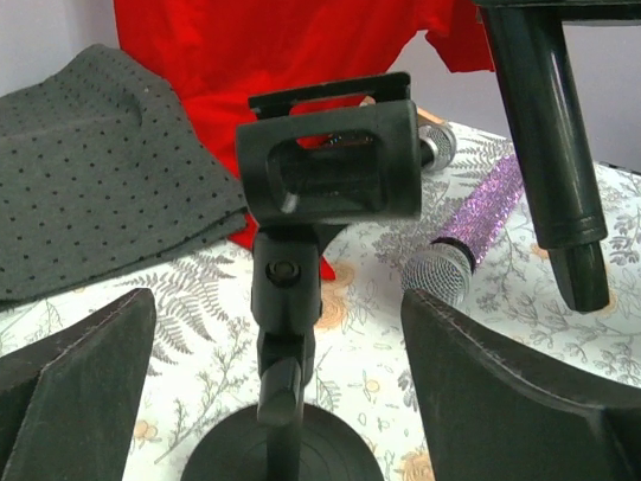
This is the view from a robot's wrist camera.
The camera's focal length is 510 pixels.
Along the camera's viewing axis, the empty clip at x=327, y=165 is 13.0 cm out.
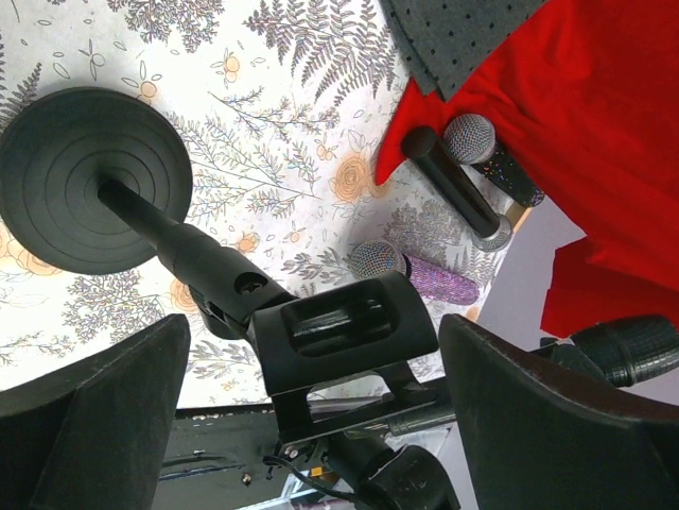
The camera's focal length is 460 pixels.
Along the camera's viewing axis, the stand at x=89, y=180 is 25.5 cm out.
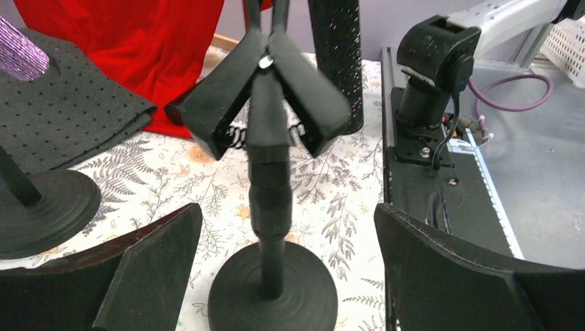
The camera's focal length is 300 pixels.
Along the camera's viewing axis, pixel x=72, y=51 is 44.7 cm out.
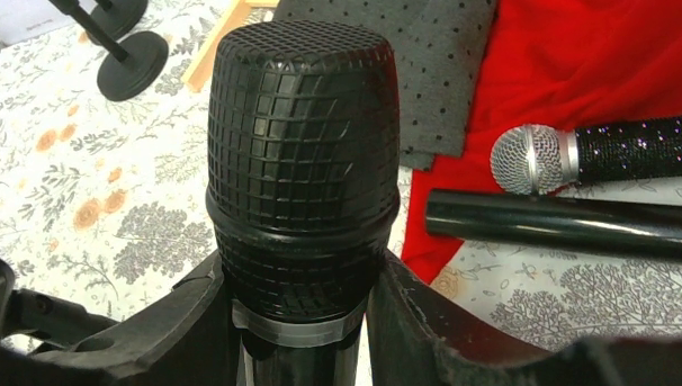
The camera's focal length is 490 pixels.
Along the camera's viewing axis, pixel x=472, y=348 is 7.3 cm out.
